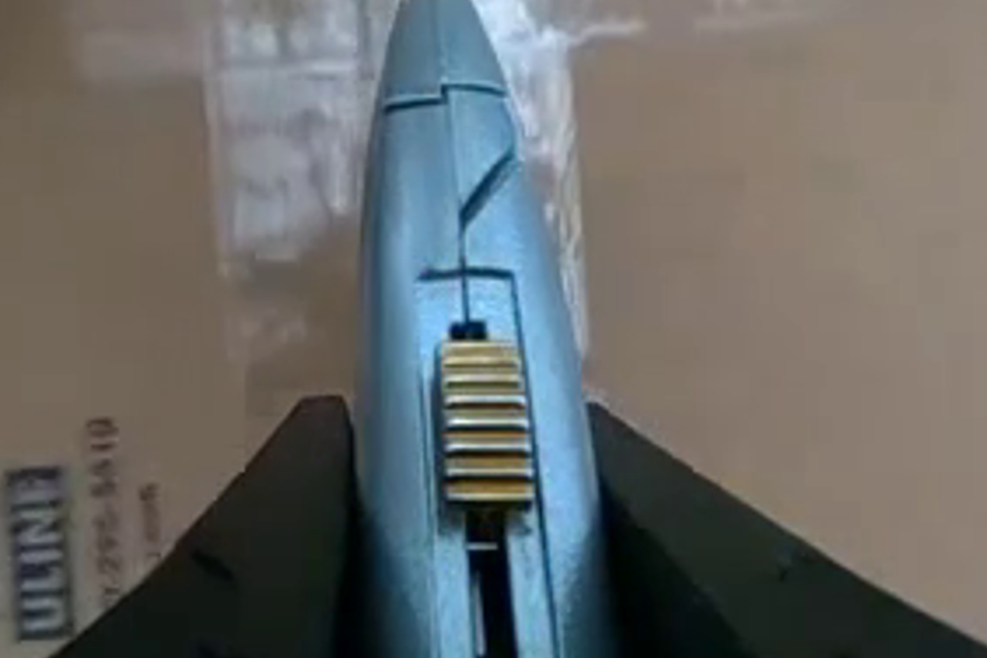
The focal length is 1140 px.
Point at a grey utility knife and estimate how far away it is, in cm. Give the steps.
Position in the image: (446, 299)
Opposite edges: (359, 448), (593, 438)
Apparent span = √((593 − 359)² + (448 − 438)²) = 234 px
True span ≈ 1.7 cm
Depth = focal length × true span / apparent span = 1140 × 1.7 / 234 = 8.3 cm
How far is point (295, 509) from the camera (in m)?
0.080
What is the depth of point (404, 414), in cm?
8.6
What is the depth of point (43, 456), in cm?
16.6
